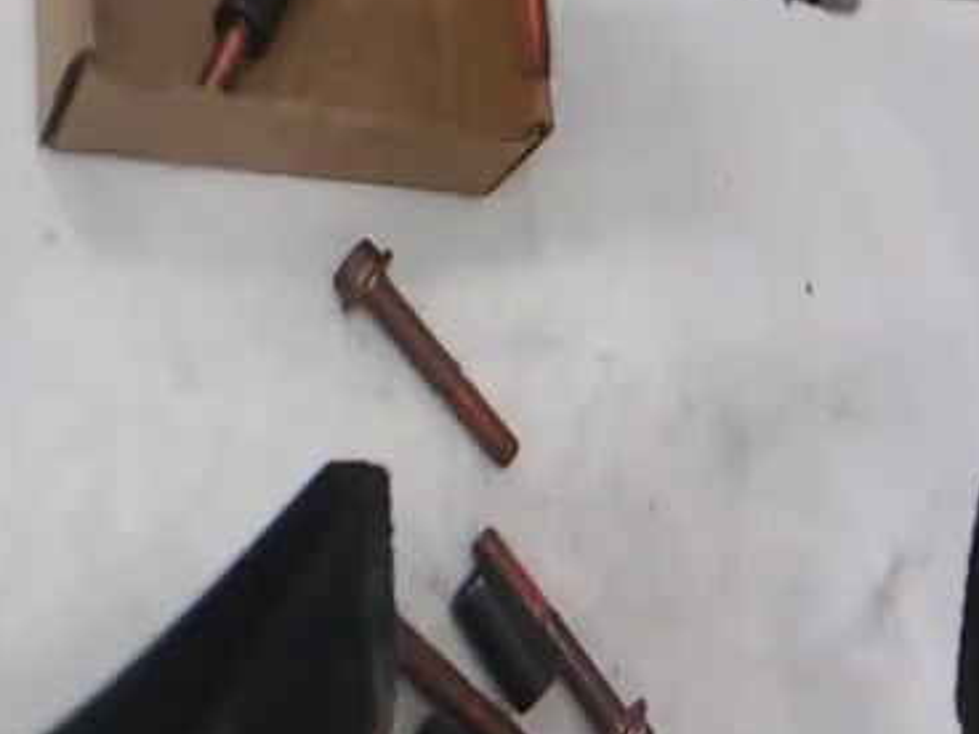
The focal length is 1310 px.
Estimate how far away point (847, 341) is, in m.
0.45
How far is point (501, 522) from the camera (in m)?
0.33
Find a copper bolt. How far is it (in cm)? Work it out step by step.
Position in the image: (365, 288)
Edge pixels: (352, 257), (495, 465)
Apparent span = √((495 − 352)² + (465 − 257)²) = 252 px
True span ≈ 6.5 cm
Depth = focal length × true span / apparent span = 1310 × 6.5 / 252 = 33.8 cm
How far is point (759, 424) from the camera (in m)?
0.41
